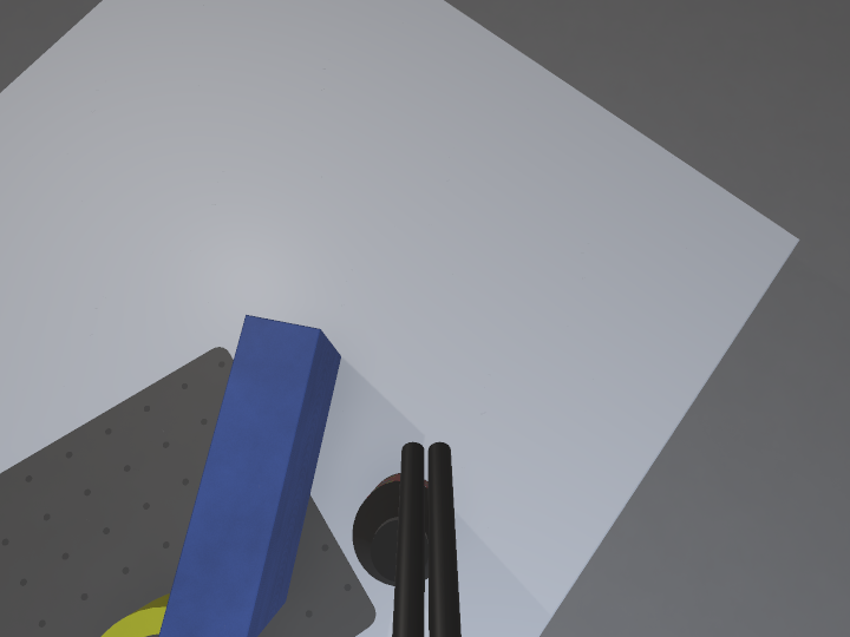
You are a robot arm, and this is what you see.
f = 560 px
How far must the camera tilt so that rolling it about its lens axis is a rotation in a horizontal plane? ~13 deg
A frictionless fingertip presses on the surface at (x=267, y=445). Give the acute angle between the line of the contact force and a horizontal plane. ~90 deg
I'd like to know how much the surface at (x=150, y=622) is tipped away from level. ~0 deg
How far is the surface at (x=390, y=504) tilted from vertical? ~24 deg
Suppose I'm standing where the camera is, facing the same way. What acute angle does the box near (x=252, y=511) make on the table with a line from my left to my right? ~79 deg
